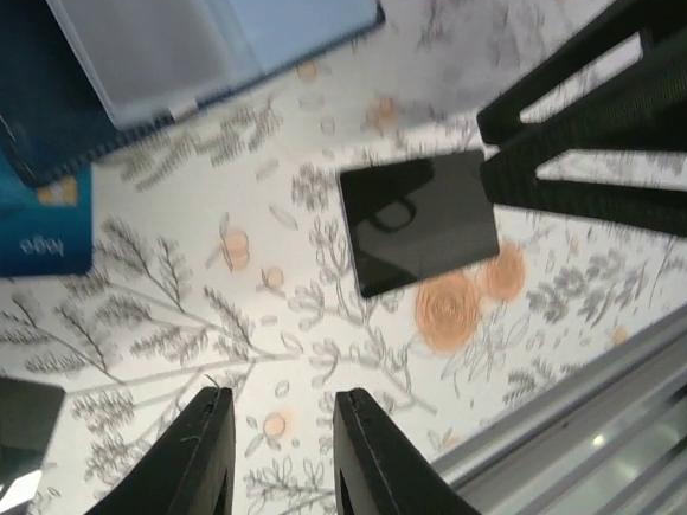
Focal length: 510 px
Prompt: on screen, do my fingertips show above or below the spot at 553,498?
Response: In the shot, the fingertips are above the spot at 553,498.

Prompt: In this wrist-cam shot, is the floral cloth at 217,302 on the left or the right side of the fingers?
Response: The answer is left.

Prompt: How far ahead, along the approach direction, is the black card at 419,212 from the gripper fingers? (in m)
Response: 0.136 meters in the pointing direction.

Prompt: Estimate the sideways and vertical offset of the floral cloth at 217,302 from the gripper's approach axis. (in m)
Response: Move the gripper 0.024 meters to the left and 0.029 meters down.

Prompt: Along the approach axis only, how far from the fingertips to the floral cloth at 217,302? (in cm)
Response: That'd be 8.2 centimeters.

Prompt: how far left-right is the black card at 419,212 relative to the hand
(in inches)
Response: 2.3 inches to the right or so.

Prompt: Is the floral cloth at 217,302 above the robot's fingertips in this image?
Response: Yes.

